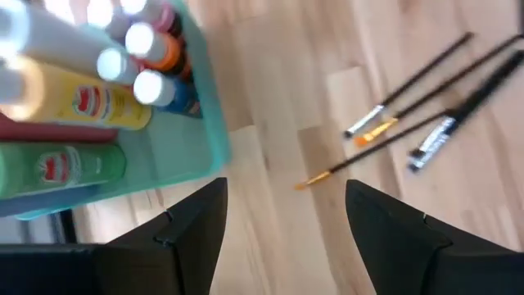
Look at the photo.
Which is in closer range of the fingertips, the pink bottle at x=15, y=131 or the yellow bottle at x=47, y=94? yellow bottle
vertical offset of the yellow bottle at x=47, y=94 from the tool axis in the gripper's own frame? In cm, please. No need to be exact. 3 up
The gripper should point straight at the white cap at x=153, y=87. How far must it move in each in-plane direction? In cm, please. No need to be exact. 10 to the left and 3 up
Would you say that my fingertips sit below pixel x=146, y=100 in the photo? yes
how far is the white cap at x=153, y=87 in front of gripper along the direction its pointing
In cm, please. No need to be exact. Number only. 13
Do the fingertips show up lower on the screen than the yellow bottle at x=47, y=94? yes
